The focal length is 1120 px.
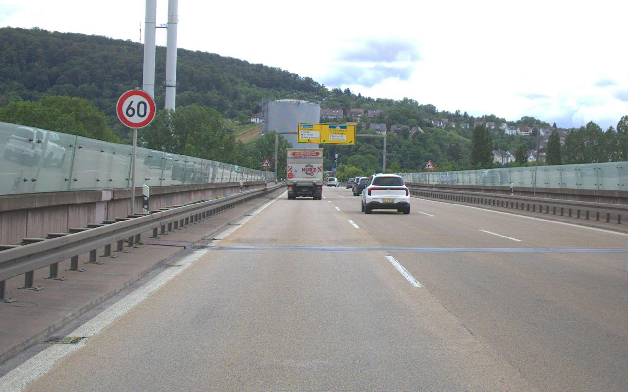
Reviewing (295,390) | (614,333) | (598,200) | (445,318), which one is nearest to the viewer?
(295,390)

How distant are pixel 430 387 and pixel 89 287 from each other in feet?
23.1

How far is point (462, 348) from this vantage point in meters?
10.2

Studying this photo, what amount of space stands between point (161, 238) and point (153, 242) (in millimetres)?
1448

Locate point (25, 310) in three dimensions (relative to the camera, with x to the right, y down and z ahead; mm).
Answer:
(-2982, 1231, 11669)

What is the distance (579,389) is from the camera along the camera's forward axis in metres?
8.16

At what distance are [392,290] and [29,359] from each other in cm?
679

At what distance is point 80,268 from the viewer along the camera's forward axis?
1607 cm

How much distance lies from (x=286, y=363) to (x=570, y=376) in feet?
7.55

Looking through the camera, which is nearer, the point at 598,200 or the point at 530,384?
the point at 530,384

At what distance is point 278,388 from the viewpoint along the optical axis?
818cm

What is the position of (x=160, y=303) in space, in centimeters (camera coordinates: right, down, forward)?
(-181, 133, 1337)

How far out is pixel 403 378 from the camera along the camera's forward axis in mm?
8638

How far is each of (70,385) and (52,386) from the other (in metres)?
0.13

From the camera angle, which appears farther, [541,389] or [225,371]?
[225,371]

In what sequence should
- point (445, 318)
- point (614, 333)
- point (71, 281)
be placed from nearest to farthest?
1. point (614, 333)
2. point (445, 318)
3. point (71, 281)

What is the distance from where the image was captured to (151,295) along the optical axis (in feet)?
46.7

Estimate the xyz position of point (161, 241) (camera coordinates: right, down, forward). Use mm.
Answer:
(-3132, 1031, 23244)

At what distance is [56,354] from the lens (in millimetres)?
9619

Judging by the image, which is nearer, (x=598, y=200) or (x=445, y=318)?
(x=445, y=318)

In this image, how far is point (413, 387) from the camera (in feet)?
27.3

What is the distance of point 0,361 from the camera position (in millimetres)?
8765

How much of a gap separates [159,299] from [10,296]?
6.94 feet
